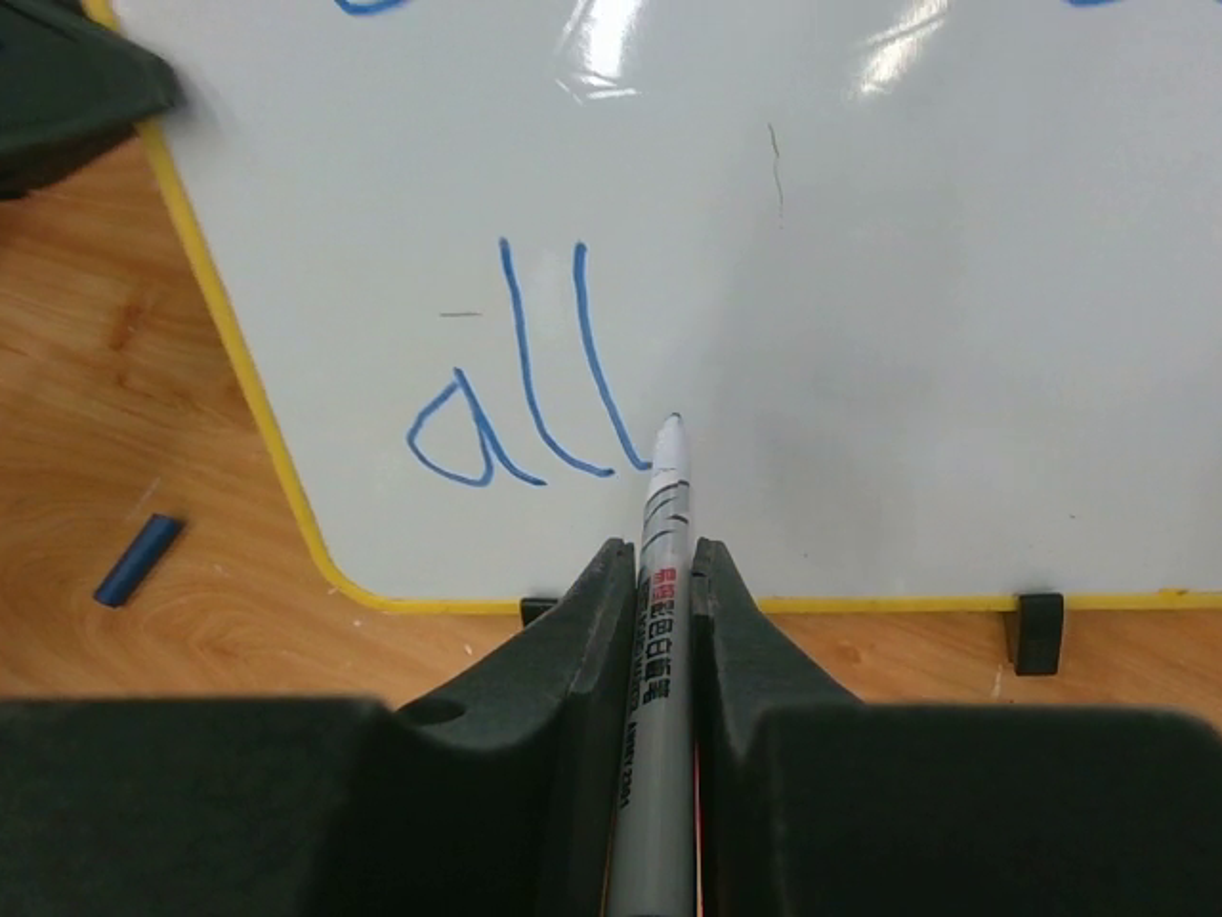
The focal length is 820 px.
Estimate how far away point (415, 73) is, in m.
0.193
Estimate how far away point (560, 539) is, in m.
0.264
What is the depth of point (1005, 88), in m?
0.179
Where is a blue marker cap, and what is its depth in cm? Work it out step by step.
Position in the image: (159, 530)
Edges: (105, 604), (169, 518)
Size in the image = √((169 - 105)² + (604 - 518)²) = 107 px
Real size ≈ 4.1 cm
Depth = focal length × real size / size in the image = 820 × 4.1 / 107 = 31.4 cm
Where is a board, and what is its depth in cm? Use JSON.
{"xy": [1043, 266], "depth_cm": 19.9}
